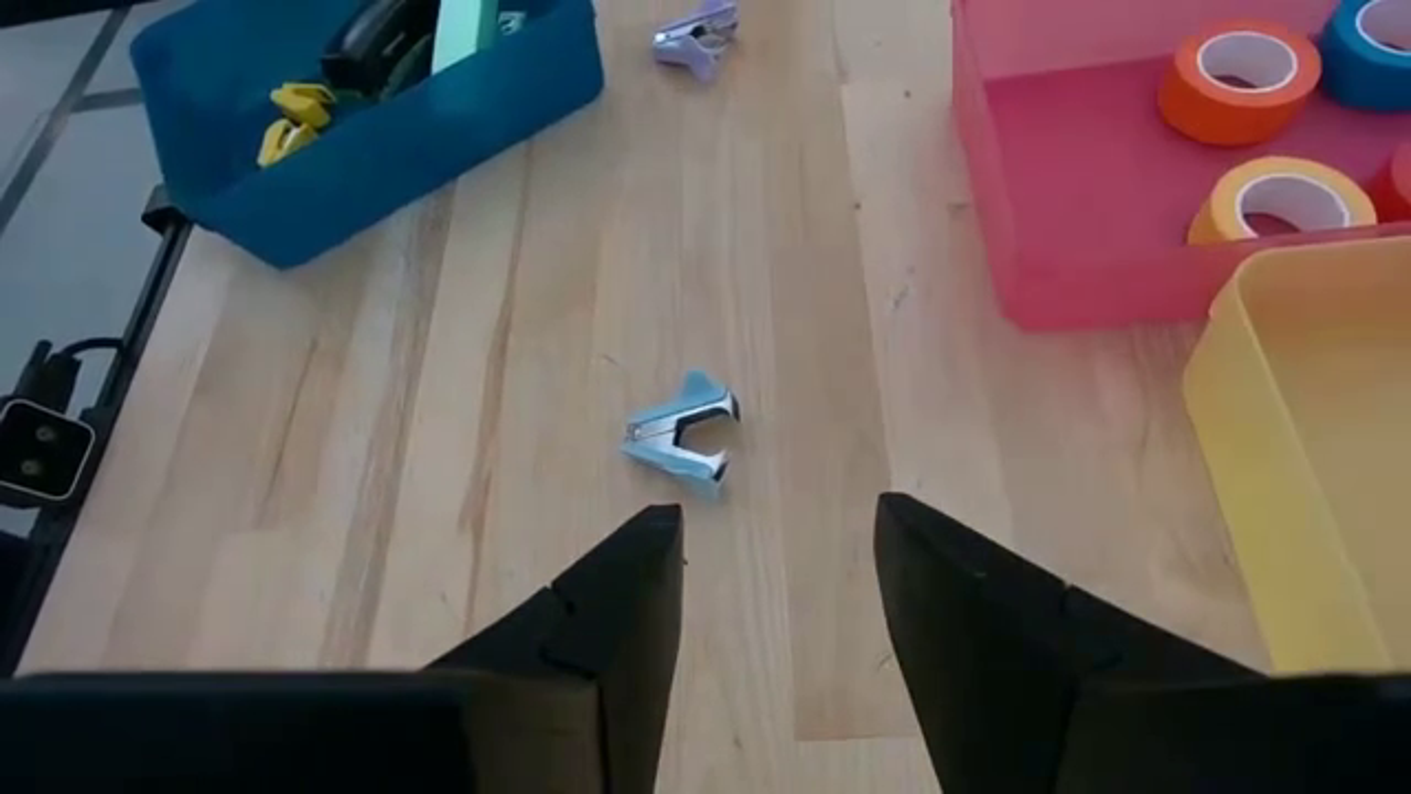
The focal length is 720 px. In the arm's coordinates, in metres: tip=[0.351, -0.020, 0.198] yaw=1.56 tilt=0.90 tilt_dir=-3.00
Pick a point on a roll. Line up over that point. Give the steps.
Roll: at (1246, 67)
Spot straight below the gripper: (827, 699)
Offset right in the image ≈ 0.232 m
Offset up in the image ≈ 0.286 m
Image right, in the arm's axes = (cos(yaw), sin(yaw)) = (cos(1.56), sin(1.56)) = (0.011, 1.000)
Image up, in the arm's axes = (-sin(yaw), cos(yaw)) = (-1.000, 0.011)
Move = offset right × image right + offset up × image up = 0.232 × (0.011, 1.000) + 0.286 × (-1.000, 0.011) = (-0.283, 0.235) m
Target = tip + move = (0.351, -0.020) + (-0.283, 0.235) = (0.068, 0.215) m
Distance to move = √((-0.283)² + 0.235²) = 0.368 m
Already lined up (within 0.02 m)? 0.368 ≥ 0.02, so no
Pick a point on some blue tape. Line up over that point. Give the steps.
Blue tape: at (1363, 67)
Spot straight below the gripper: (827, 699)
Offset right in the image ≈ 0.276 m
Offset up in the image ≈ 0.272 m
Image right, in the arm's axes = (cos(yaw), sin(yaw)) = (cos(1.56), sin(1.56)) = (0.011, 1.000)
Image up, in the arm's axes = (-sin(yaw), cos(yaw)) = (-1.000, 0.011)
Move = offset right × image right + offset up × image up = 0.276 × (0.011, 1.000) + 0.272 × (-1.000, 0.011) = (-0.269, 0.279) m
Target = tip + move = (0.351, -0.020) + (-0.269, 0.279) = (0.082, 0.259) m
Distance to move = √((-0.269)² + 0.279²) = 0.388 m
Already lined up (within 0.02 m)? 0.388 ≥ 0.02, so no
